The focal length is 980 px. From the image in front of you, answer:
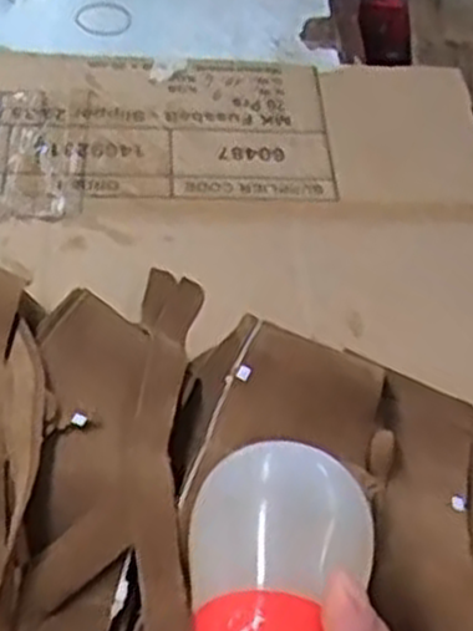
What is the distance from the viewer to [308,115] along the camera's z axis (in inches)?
26.36

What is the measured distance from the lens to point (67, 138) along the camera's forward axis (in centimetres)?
64.0

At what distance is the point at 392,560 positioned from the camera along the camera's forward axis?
0.453 m

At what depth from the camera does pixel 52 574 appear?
0.410 m

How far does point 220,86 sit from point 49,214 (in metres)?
0.168

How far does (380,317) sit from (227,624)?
0.979ft

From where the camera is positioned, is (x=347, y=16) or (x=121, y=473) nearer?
(x=121, y=473)

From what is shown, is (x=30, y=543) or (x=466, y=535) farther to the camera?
(x=466, y=535)

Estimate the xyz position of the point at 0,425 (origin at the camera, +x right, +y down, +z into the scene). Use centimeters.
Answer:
(-10.3, 4.8, 42.8)

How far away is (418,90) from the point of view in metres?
0.680

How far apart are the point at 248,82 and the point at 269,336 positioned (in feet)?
0.837

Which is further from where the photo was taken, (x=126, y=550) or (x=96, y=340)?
(x=96, y=340)

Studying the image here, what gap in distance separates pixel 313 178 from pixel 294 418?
0.702 ft

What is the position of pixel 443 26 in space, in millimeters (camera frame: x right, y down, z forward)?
(249, -347, 1163)

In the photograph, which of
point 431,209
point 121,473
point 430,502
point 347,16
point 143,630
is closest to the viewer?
point 143,630

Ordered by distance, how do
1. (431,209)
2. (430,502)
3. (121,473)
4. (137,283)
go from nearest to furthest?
(121,473) → (430,502) → (137,283) → (431,209)

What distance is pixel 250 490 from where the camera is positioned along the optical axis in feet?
1.192

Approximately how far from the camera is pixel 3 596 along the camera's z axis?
15.39 inches

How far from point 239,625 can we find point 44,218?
1.141 ft

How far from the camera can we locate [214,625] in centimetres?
31.8

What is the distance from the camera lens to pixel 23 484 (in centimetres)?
41.7

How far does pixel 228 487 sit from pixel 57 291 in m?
0.238

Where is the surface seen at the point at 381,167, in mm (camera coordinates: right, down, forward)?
(97, -99, 652)
